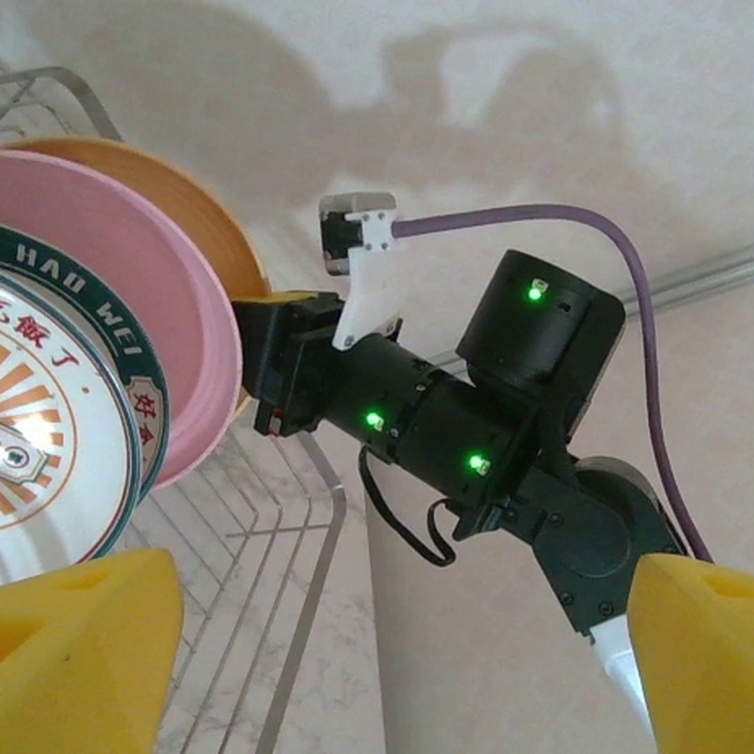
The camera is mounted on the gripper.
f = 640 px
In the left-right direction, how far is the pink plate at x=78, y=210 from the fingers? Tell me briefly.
16.4 cm to the left.
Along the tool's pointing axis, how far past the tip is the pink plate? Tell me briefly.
Estimated 24.3 cm.
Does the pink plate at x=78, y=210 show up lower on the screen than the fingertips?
No.
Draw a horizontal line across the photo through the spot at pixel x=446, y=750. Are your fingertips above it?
Yes.
